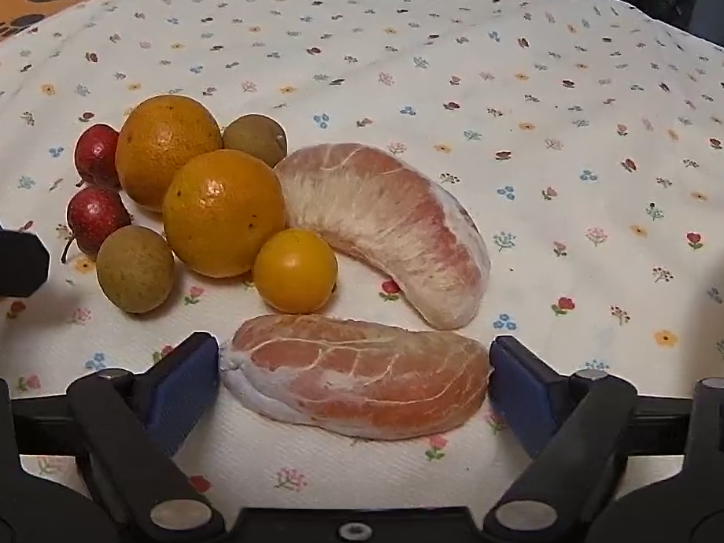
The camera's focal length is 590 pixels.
<question>will need to grip the peeled pink pomelo segment near (371, 206), how wide is it
Give it in centimeters. Roughly is fine.</question>
<answer>I'd put it at 4 cm.</answer>
